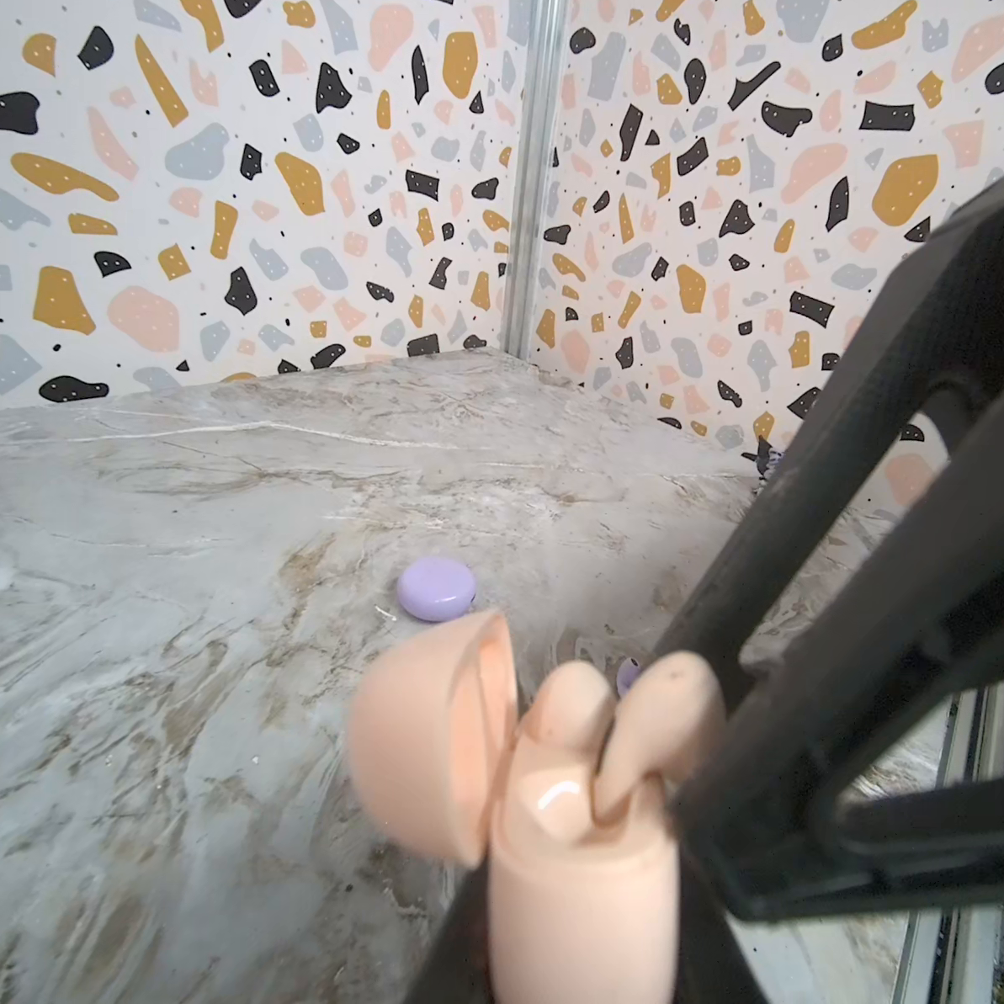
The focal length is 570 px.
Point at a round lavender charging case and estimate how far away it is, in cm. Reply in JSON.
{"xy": [436, 588], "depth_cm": 35.9}
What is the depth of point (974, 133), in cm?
56.1
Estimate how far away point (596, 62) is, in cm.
75.0
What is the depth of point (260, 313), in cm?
63.1
